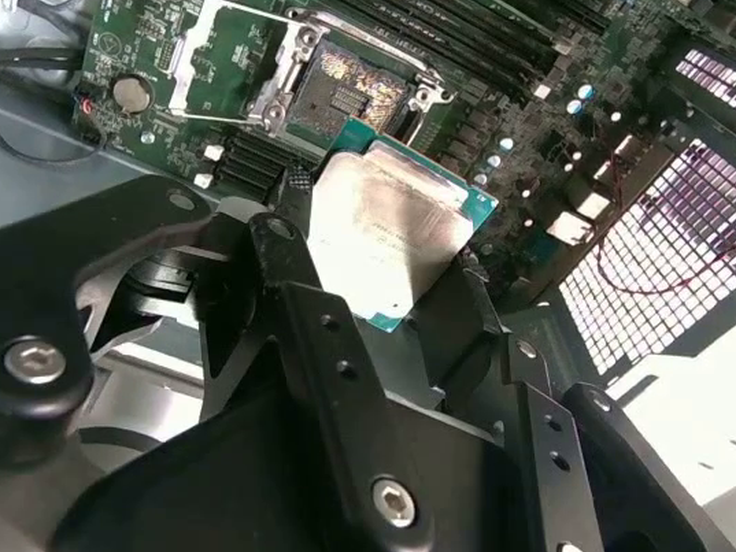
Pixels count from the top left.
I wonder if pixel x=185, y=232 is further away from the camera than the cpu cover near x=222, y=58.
No
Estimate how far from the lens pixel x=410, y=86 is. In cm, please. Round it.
30 cm
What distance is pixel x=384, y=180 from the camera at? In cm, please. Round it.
14 cm
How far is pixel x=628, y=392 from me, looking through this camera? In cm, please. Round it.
26 cm
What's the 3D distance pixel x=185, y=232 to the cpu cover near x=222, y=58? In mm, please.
229 mm
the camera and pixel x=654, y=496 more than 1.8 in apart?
Yes
